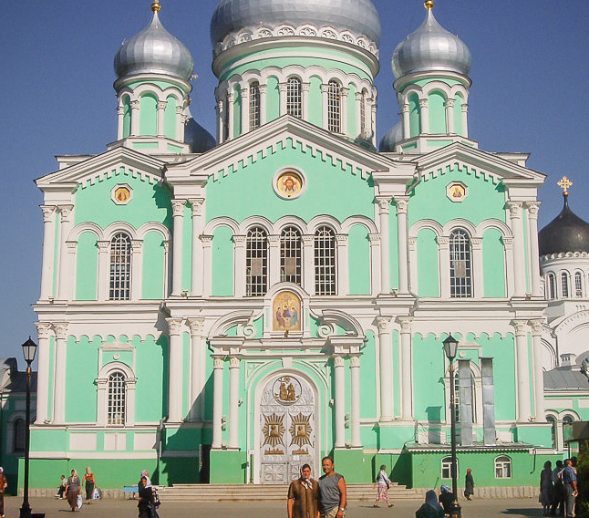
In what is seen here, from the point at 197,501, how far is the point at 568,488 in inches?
415

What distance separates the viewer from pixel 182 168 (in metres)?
32.6

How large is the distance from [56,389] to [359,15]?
16430 millimetres

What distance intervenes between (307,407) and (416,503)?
164 inches

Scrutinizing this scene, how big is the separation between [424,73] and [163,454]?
615 inches

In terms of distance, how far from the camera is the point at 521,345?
32.3 meters

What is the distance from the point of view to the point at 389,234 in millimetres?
32251

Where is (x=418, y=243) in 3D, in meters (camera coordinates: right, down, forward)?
(3.81, -0.46, 33.15)

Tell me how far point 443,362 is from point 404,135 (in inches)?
356

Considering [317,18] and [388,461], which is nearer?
[388,461]

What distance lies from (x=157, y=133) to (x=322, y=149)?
6.58 metres

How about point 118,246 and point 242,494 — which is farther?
point 118,246

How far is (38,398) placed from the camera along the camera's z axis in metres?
32.3

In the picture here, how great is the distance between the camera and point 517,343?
32.3 meters

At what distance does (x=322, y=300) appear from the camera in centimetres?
3160

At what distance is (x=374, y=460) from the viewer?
30205mm

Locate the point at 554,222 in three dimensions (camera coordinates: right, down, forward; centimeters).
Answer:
(1502, -213, 6179)

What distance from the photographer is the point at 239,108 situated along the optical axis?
121 feet

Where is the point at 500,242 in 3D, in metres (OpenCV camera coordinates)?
(6.37, -0.52, 33.24)

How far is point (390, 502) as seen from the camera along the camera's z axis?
2703 centimetres

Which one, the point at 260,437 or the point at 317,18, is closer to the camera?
the point at 260,437
